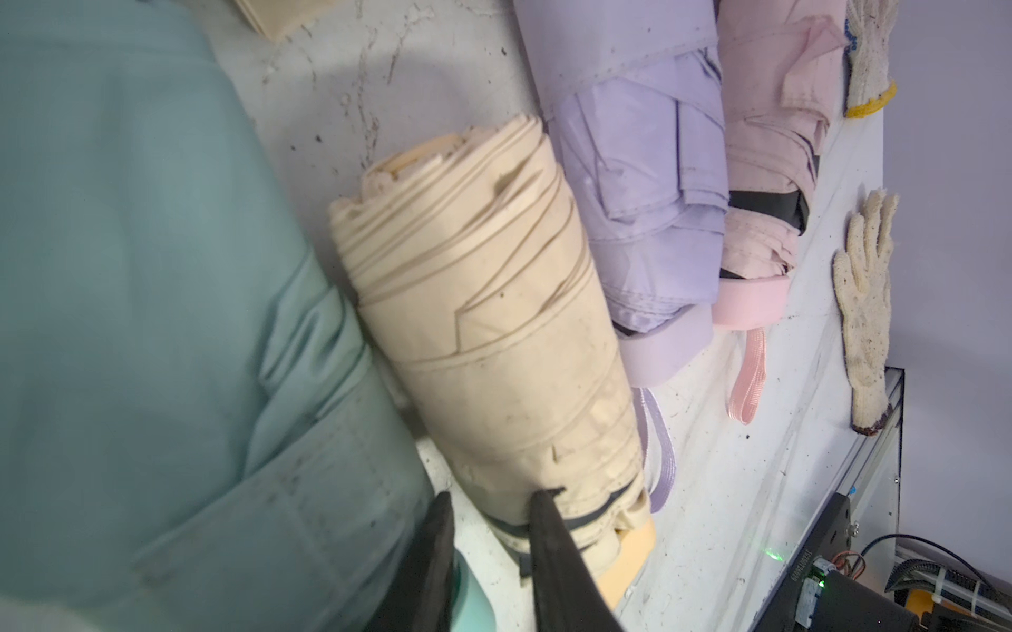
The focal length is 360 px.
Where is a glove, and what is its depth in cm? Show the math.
Pixel: (862, 264)
Endpoints: (856, 431), (867, 200)
Size in pixels = √((867 − 856)² + (431 − 200)²) = 231 px
Physical size ≈ 21.1 cm
Depth = focal length × physical size ÷ size in pixels = 360 × 21.1 ÷ 231 = 32.9 cm
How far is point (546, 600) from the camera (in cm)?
6.9
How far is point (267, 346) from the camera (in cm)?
6.4
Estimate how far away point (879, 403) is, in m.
0.360
